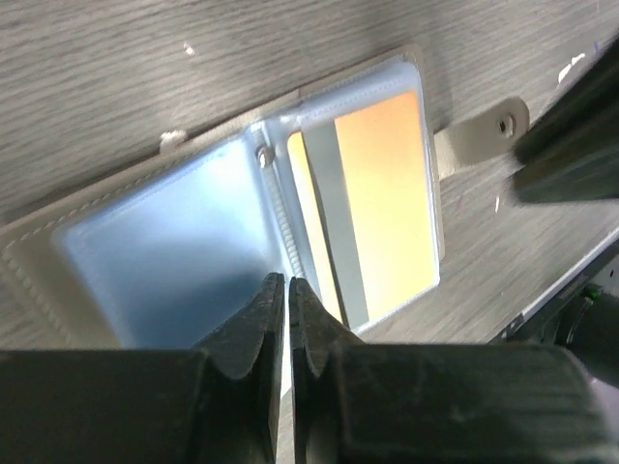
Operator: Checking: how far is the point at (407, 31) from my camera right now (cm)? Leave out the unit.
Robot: 16.4
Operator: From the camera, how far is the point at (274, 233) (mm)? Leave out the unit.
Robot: 143
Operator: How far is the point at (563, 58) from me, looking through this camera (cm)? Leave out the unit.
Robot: 23.4
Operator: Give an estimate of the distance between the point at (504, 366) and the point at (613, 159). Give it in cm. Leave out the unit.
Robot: 10.3
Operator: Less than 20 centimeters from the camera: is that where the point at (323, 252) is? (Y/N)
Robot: Y
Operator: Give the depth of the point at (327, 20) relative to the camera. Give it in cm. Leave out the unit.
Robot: 14.2
